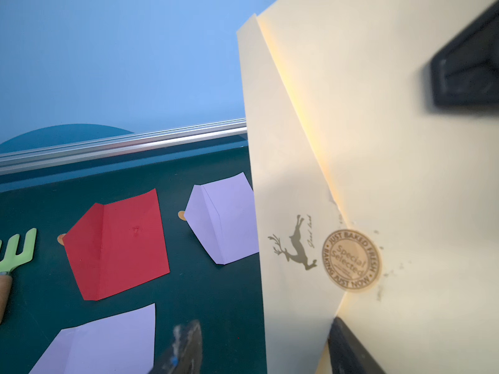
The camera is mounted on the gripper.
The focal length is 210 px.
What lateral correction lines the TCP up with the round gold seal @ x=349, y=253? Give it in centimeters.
Right 3.4 centimeters.
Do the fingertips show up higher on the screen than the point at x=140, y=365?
Yes.
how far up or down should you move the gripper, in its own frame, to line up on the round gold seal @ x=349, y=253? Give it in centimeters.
Up 3.2 centimeters.
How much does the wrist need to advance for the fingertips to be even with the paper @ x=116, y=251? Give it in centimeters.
23.8 centimeters.
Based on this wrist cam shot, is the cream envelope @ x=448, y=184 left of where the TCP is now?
No.
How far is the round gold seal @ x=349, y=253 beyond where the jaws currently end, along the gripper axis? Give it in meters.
0.005 meters.
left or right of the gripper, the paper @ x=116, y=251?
Left.
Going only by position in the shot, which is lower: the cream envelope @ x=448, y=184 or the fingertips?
The fingertips.
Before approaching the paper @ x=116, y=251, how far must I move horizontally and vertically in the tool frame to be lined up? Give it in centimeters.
Left 26.7 centimeters / down 15.3 centimeters.
